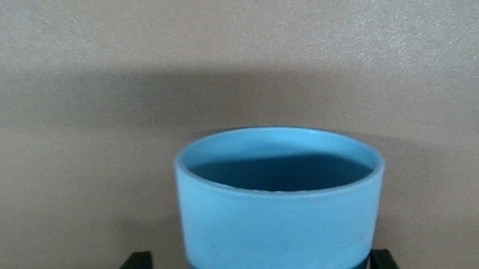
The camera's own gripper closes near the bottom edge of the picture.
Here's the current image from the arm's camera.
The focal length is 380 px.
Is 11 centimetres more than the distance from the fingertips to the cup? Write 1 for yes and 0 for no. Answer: 1
